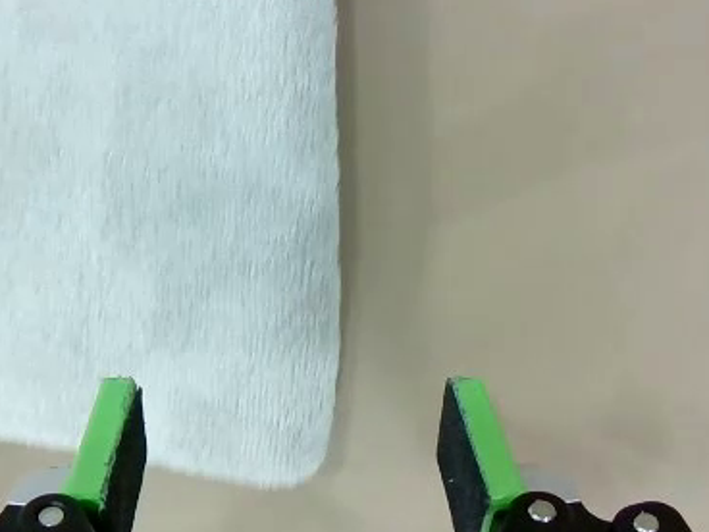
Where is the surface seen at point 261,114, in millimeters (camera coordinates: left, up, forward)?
(22, 37, 166)

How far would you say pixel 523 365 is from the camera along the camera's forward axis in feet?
0.677

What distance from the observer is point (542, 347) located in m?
0.204

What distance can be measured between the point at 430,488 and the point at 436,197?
99 millimetres

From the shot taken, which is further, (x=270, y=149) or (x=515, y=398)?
(x=515, y=398)

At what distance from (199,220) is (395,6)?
75 millimetres

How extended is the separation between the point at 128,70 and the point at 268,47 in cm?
3.6

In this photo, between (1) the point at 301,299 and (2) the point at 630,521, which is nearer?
(2) the point at 630,521

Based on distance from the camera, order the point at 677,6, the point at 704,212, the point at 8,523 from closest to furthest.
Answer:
the point at 8,523, the point at 677,6, the point at 704,212

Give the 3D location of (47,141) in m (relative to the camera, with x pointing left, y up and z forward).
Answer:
(0.080, 0.032, 0.169)

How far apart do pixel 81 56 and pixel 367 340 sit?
11.2 centimetres

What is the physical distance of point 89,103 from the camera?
16.5 centimetres

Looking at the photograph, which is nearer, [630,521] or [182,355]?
[630,521]

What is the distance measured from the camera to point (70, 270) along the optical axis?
0.586 ft

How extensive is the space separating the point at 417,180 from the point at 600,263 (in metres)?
0.059

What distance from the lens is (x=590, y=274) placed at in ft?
0.639

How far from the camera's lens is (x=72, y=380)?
18.8 centimetres

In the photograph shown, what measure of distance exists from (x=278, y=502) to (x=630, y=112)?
16.6 centimetres

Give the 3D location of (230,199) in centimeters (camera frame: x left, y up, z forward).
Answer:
(3.1, 1.7, 17.2)

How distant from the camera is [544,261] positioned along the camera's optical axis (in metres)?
0.194

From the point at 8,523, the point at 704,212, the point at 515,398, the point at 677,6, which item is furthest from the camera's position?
the point at 515,398

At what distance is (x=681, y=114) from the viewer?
0.177 metres

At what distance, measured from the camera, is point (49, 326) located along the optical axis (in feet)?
0.601
